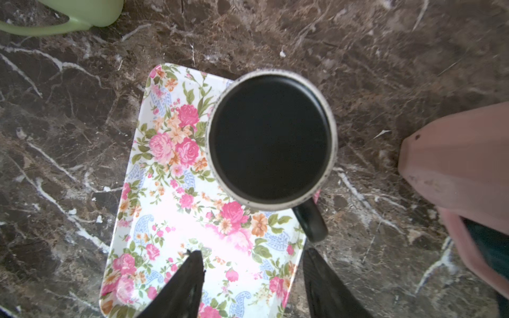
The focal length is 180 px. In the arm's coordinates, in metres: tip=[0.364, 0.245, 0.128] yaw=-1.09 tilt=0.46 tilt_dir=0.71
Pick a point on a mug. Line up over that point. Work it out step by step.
Mug: at (271, 138)
Going straight down, the gripper lands at: (263, 201)
Gap right in the picture ≈ 0.009 m
Gap up in the picture ≈ 0.061 m
Picture right, in the arm's axes = (cos(yaw), sin(yaw)) = (cos(-1.09), sin(-1.09)) = (0.462, -0.887)
Picture up, in the arm's axes = (-sin(yaw), cos(yaw)) = (0.887, 0.462)
Move = gap right × picture right + gap up × picture up = 0.009 × (0.462, -0.887) + 0.061 × (0.887, 0.462) = (0.058, 0.020) m
New position = tip + move = (0.364, 0.245) + (0.058, 0.020) = (0.422, 0.265) m
Length of the move = √(0.058² + 0.020²) = 0.061 m
Already lined up (within 0.02 m)? 0.061 ≥ 0.02, so no
